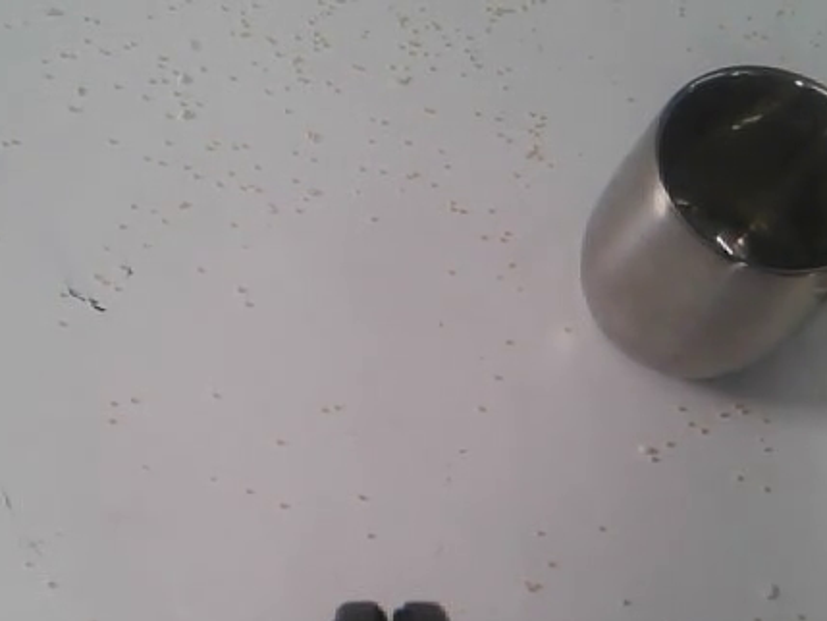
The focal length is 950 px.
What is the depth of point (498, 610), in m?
0.276
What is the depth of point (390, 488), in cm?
28.7
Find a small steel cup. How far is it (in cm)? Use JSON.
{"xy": [748, 203], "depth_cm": 29.6}
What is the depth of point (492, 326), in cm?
31.1
